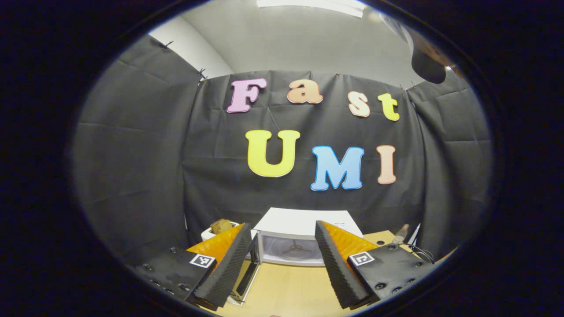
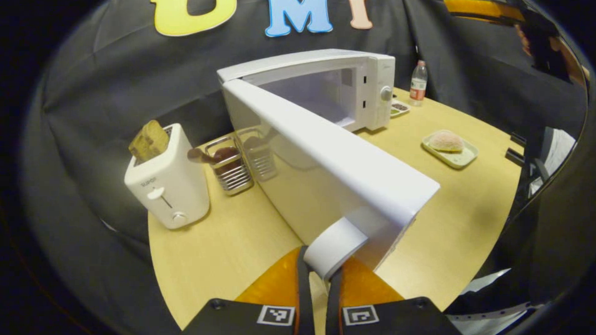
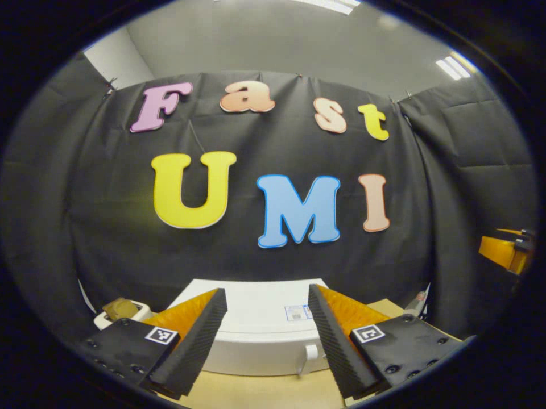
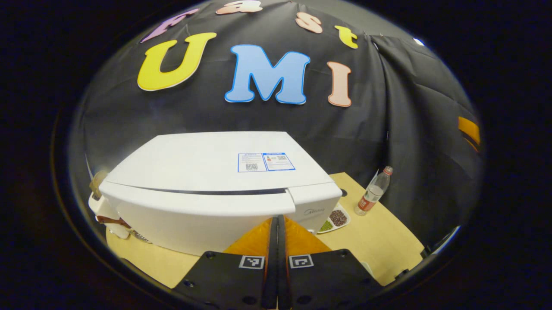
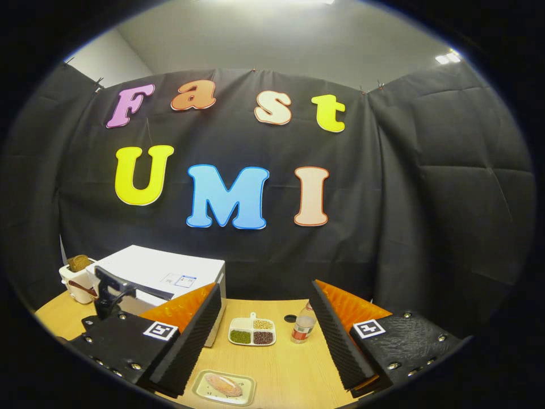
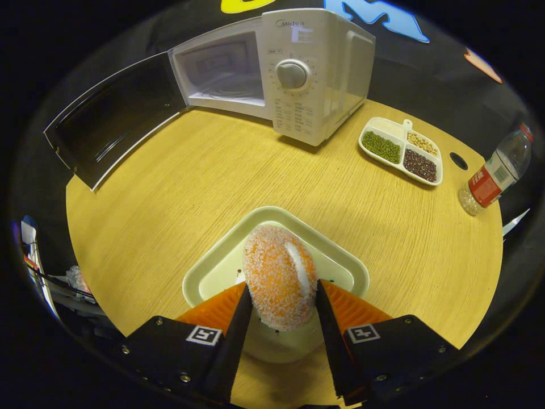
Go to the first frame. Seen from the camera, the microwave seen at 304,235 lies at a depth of 44.7 cm.
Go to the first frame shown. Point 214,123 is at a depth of 93.8 cm.
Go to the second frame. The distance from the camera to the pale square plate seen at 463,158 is 43.9 cm.
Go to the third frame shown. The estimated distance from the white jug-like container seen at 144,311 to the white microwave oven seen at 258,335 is 42.7 cm.
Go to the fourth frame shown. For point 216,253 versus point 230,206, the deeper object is point 230,206.
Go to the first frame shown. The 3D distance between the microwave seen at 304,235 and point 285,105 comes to 91.1 cm.
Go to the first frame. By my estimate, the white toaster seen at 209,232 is 54.4 cm from the camera.
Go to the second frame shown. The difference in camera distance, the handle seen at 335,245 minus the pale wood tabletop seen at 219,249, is -24.0 cm.
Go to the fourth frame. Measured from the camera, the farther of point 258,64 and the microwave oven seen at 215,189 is point 258,64.
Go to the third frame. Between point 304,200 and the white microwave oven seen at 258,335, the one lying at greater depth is point 304,200.
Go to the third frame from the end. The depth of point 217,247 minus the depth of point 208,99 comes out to -25.8 cm.
